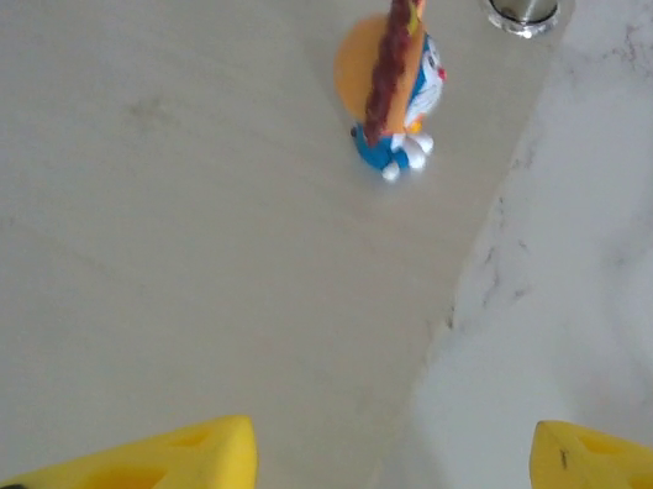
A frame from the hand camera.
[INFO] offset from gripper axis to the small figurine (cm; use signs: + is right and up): (0, 6)
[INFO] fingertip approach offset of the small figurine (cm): 5
